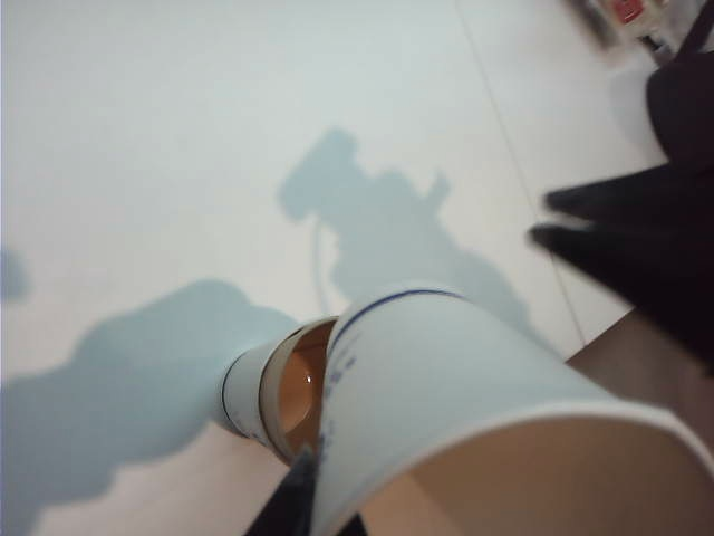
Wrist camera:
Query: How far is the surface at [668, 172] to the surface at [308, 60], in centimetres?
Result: roughly 27.7cm
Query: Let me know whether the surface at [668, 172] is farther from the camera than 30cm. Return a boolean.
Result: false
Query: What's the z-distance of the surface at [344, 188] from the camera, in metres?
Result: roughly 0.388m
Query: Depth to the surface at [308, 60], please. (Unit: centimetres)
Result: roughly 39.2cm
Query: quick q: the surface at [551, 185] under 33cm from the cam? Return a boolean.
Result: false
